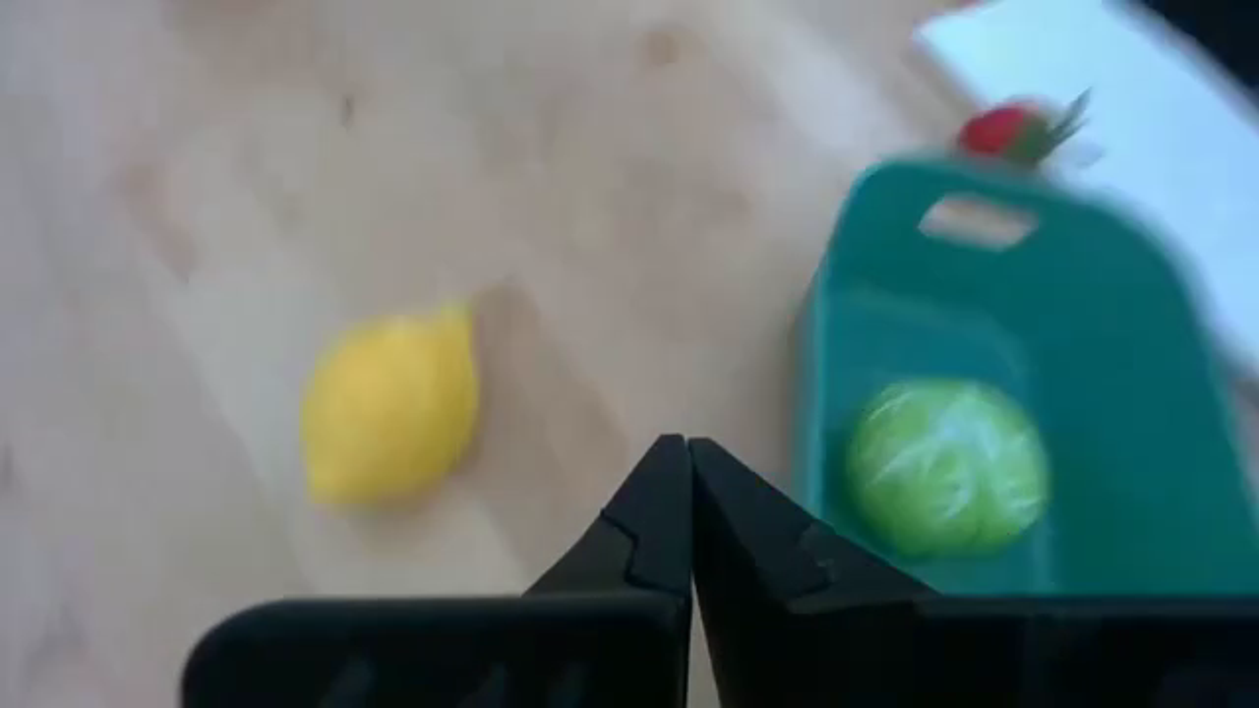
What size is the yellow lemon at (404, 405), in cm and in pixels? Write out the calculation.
Real size: about 4.1 cm
Edges: (301, 418), (477, 397)
Size in pixels = sqrt((477 - 301)^2 + (418 - 397)^2) = 177 px
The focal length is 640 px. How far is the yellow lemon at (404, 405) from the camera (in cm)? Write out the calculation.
Distance from the camera = focal length * real size / size in pixels = 640 * 4.1 / 177 = 14.8 cm
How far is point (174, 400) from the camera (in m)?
0.175
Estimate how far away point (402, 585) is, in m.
0.165
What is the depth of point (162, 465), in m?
0.168
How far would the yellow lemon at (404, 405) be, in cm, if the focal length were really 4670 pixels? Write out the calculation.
Distance from the camera = focal length * real size / size in pixels = 4670 * 4.1 / 177 = 108.2 cm
